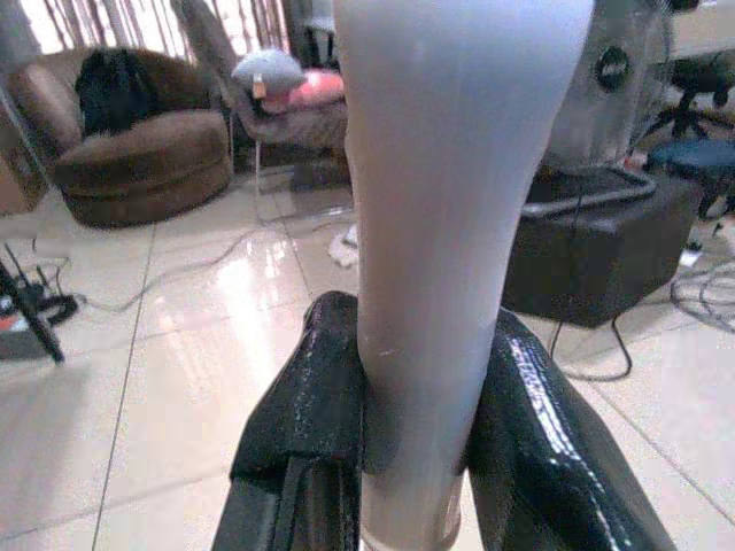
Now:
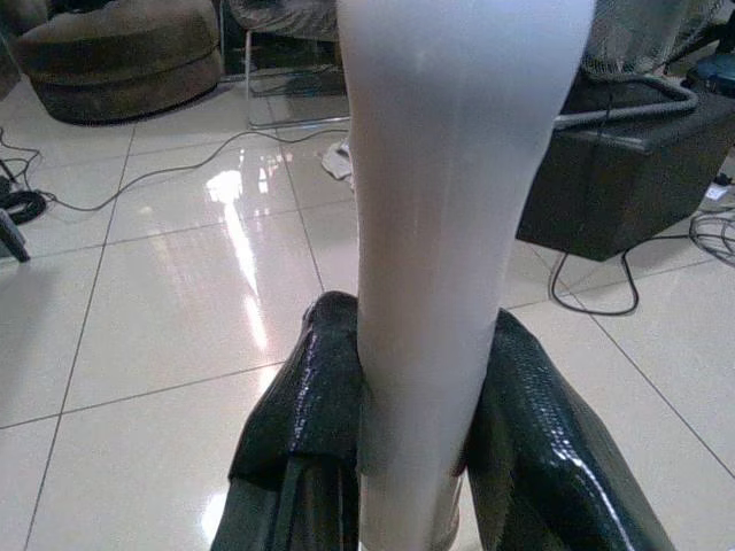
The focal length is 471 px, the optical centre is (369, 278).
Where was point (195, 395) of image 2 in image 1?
[226, 481]
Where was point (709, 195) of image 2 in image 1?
[683, 262]
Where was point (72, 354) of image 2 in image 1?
[108, 448]
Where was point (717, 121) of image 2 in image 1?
[676, 200]
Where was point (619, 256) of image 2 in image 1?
[609, 323]
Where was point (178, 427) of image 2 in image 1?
[211, 514]
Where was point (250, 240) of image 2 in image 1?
[268, 329]
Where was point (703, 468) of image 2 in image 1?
[711, 525]
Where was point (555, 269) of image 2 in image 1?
[551, 340]
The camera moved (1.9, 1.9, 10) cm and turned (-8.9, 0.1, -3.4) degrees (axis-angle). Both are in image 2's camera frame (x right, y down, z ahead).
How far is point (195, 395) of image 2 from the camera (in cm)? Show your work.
In image 1: (226, 481)
Lens distortion: small
With the camera's turn undone = (226, 481) rotated by (8.9, -0.1, 3.4) degrees = (223, 391)
Parallax in x = 223 − 195 = 28 px
Pixels from centre = 223 − 369 = -146 px
Depth = (focal length × move right − pixels from centre × move ahead) ÷ parallax = (471 × 1.9 − (-146) × 10) ÷ 28 = (894.9 − (-1460)) ÷ 28 = 2354.9 ÷ 28 = 84.1 cm
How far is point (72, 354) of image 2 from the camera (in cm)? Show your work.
In image 1: (108, 448)
Lens distortion: small
With the camera's turn undone = (108, 448) rotated by (8.9, -0.1, 3.4) degrees = (110, 354)
Parallax in x = 110 − 72 = 38 px
Pixels from centre = 110 − 369 = -259 px
Depth = (focal length × move right − pixels from centre × move ahead) ÷ parallax = (471 × 1.9 − (-259) × 10) ÷ 38 = (894.9 − (-2590)) ÷ 38 = 3484.9 ÷ 38 = 91.7 cm
